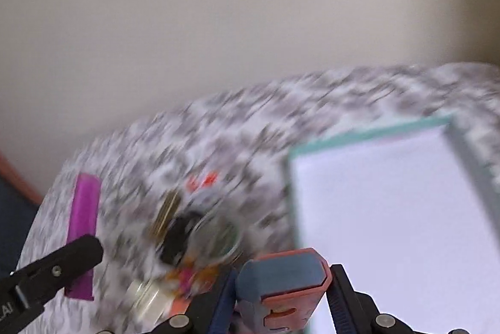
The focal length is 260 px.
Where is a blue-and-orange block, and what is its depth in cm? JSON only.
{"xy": [282, 288], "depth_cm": 9.9}
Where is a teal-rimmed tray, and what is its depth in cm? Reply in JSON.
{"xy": [487, 192], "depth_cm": 23.2}
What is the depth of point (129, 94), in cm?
54.8
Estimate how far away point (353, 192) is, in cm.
30.0
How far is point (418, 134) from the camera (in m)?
0.307
